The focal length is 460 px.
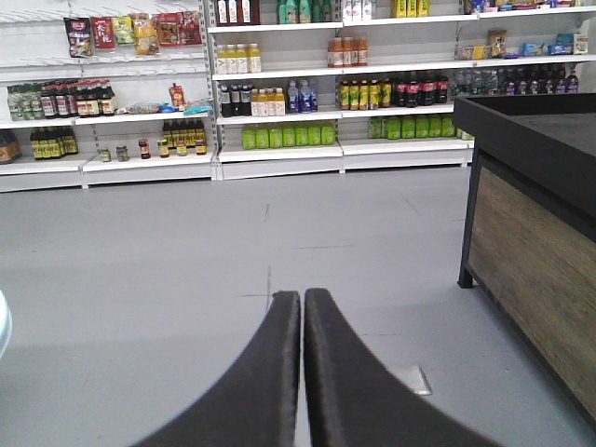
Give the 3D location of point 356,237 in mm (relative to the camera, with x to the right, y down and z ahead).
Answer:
(310, 147, 2372)

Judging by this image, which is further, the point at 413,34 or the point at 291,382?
the point at 413,34

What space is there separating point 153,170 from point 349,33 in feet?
5.69

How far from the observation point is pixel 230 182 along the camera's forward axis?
3.31 meters

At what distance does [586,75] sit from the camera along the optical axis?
3.52 metres

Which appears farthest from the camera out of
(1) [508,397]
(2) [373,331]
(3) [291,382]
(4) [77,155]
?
(4) [77,155]

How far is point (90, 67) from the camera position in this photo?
3406 millimetres

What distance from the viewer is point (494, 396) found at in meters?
1.34

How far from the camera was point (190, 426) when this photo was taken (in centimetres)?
7.5

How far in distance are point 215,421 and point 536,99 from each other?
1802 millimetres

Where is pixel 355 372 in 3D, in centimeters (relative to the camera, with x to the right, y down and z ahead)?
(1.2, 3.2, 9.0)

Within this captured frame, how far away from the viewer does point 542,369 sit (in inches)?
56.31

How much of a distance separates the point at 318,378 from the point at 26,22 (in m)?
3.94

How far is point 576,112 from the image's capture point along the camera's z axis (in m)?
1.65

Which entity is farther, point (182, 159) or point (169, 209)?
point (182, 159)

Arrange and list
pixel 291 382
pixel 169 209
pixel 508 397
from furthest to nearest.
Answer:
1. pixel 169 209
2. pixel 508 397
3. pixel 291 382

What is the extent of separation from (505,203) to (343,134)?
223.9 cm

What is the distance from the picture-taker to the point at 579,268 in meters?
1.12

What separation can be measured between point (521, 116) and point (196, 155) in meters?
2.34

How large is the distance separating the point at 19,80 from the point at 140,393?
2.95 m

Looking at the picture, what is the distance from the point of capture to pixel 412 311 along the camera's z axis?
1.75m

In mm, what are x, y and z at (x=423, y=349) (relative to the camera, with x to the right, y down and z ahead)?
(424, 472, 1546)
